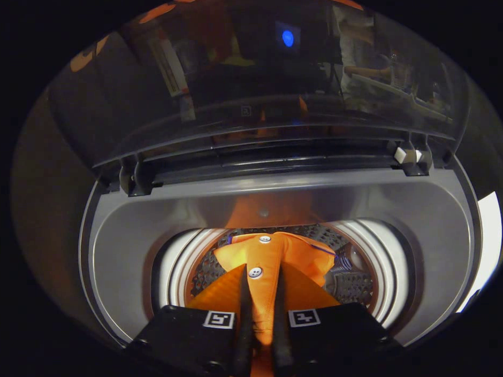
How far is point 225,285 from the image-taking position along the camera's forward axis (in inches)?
4.09

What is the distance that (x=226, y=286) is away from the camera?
0.334 feet

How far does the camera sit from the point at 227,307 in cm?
7.9

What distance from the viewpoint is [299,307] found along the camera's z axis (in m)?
0.07

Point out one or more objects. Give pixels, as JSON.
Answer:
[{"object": "orange shirt", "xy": [266, 254]}, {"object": "drum", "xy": [359, 286]}, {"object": "lid", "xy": [258, 88]}, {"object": "washing machine", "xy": [130, 232]}]
